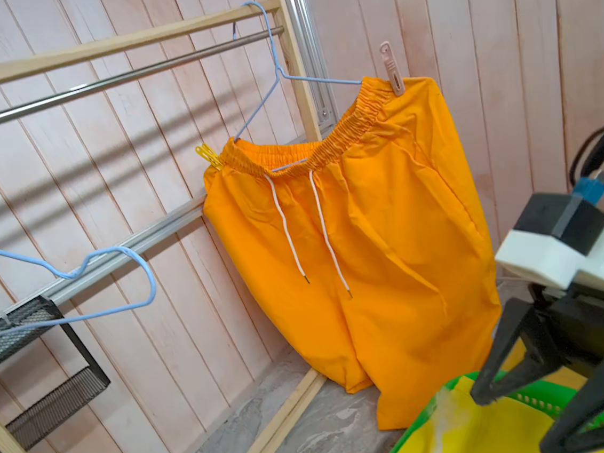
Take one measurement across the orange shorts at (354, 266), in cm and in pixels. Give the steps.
Actual size ≈ 37.2 cm
Endpoints: (263, 308), (481, 208)
Apparent size = √((481 - 263)² + (308 - 208)²) = 240 px
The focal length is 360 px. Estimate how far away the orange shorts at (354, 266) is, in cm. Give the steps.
Depth = focal length · actual size / apparent size = 360 · 37.2 / 240 = 55.8 cm
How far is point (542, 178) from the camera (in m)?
0.672
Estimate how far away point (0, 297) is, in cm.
50.6
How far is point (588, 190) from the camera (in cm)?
19.9
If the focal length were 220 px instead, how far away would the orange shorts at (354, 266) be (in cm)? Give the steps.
Depth = focal length · actual size / apparent size = 220 · 37.2 / 240 = 34.1 cm
